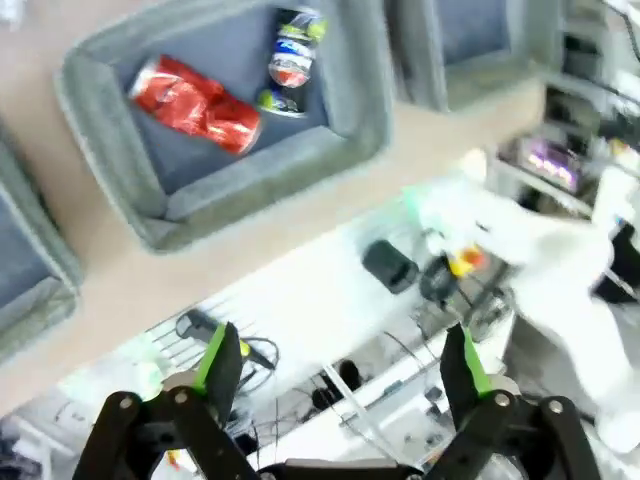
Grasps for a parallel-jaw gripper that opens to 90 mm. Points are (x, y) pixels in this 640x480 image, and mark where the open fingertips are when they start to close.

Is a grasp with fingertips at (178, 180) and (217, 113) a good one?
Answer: No

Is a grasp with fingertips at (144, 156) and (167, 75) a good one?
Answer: No

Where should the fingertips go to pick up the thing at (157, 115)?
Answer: [[175, 138], [215, 68]]

